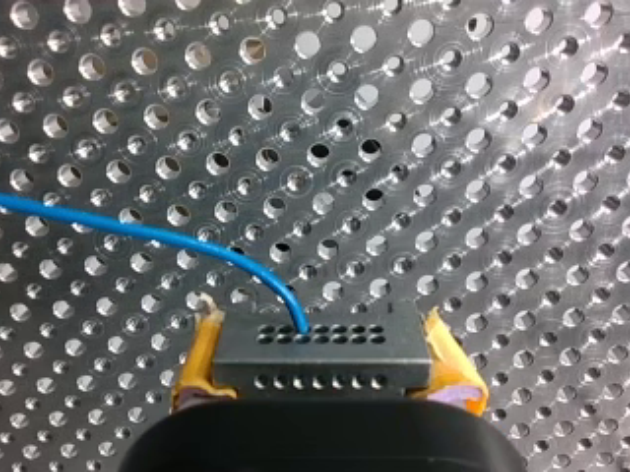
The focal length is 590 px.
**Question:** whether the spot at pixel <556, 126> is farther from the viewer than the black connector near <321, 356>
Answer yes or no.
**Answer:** Yes

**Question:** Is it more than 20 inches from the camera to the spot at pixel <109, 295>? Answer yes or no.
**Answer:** No

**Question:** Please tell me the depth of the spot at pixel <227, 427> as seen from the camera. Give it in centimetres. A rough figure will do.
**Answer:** 8 centimetres

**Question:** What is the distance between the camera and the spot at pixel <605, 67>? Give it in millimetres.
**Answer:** 213 millimetres

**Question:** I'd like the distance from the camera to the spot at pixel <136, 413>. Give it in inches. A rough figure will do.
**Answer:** 11 inches

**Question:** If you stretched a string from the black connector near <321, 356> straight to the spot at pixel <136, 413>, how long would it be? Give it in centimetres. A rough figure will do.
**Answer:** 21 centimetres

